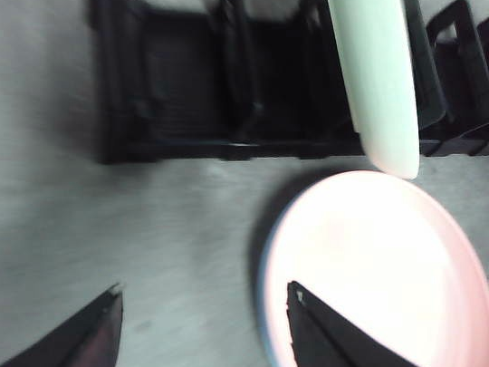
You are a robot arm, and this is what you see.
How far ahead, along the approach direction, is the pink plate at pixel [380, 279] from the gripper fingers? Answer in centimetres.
18.7 centimetres
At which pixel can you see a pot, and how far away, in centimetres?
There isn't a pot in this view.
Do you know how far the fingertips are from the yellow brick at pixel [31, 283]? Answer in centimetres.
I can't tell, because I don't see any yellow brick.
